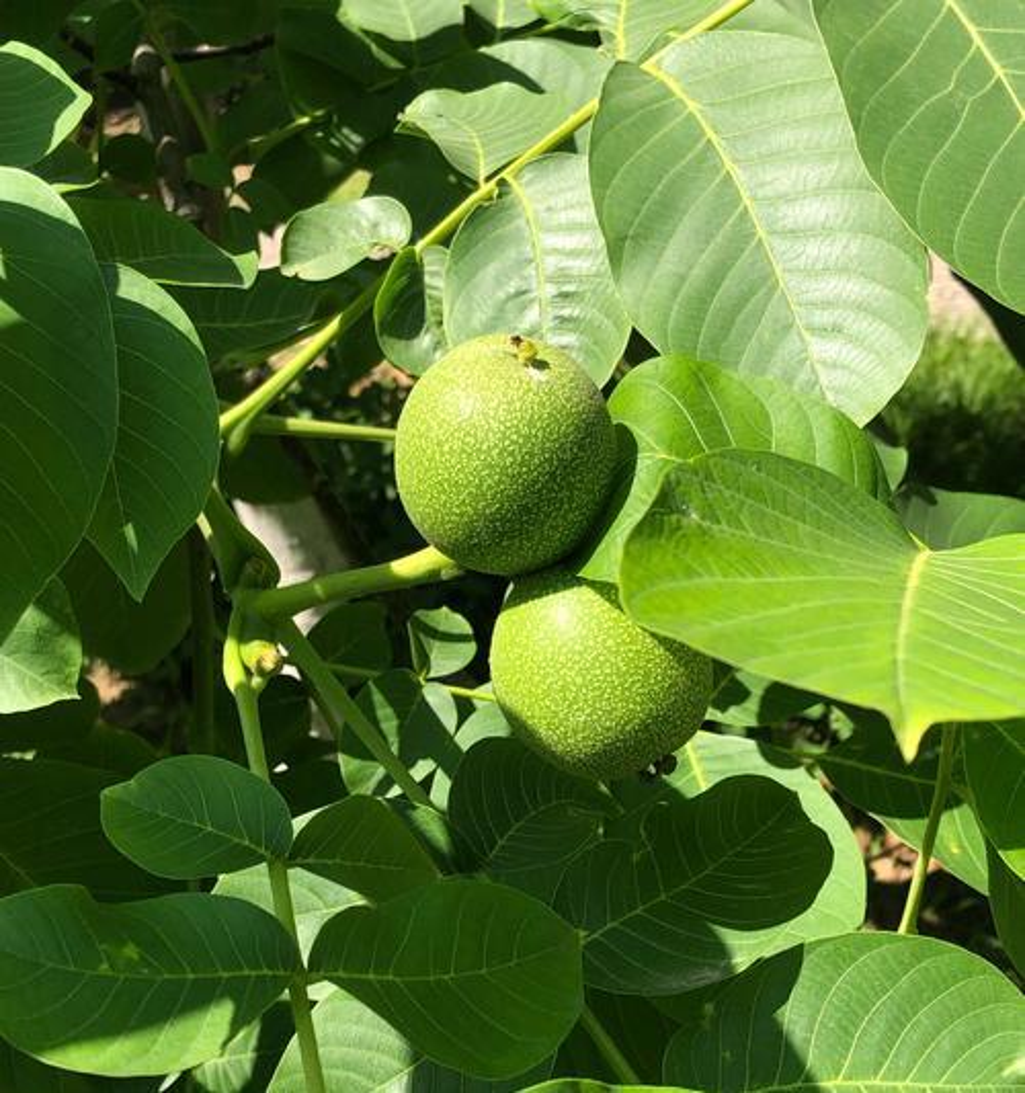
the green leaf located at x=751, y=224 measured length: 3.4 inches
estimated depth of the green leaf located at x=751, y=224: 18.8 inches
grip width for the green walnut located at x=505, y=454: 1.8 inches
the green leaf located at x=751, y=224 grasp width: 2.2 inches
distance the green walnut located at x=505, y=454 to the green leaf located at x=751, y=224: 2.9 inches
